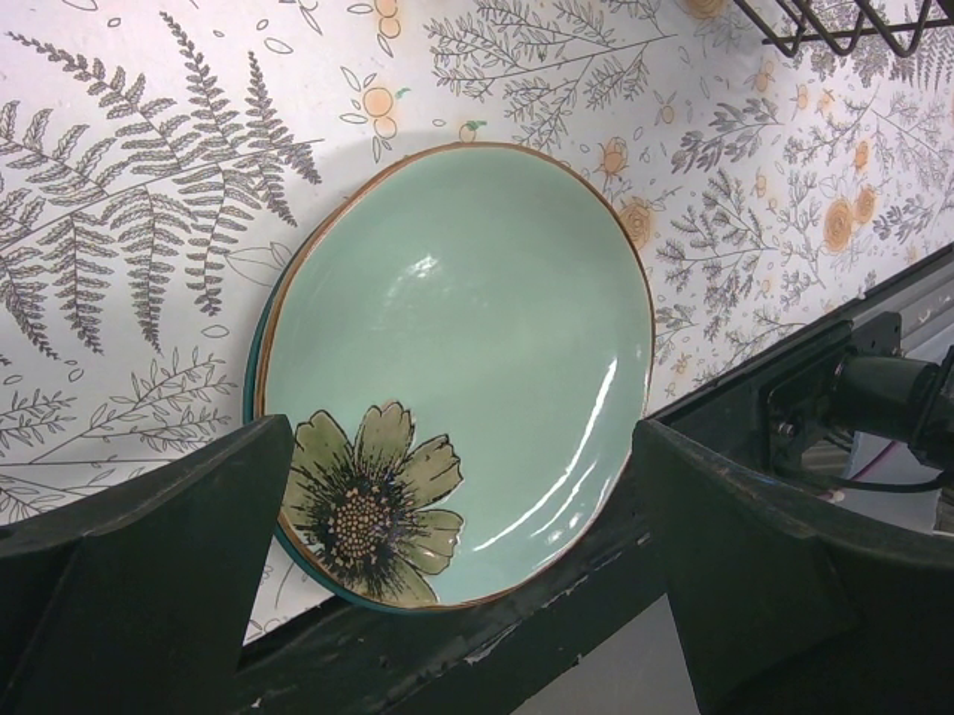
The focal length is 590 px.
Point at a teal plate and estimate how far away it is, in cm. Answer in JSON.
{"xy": [452, 349], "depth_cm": 25.4}
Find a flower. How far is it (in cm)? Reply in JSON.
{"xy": [359, 498], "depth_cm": 23.7}
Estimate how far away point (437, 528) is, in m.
0.26
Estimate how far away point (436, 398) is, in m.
0.25
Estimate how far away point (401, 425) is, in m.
0.25
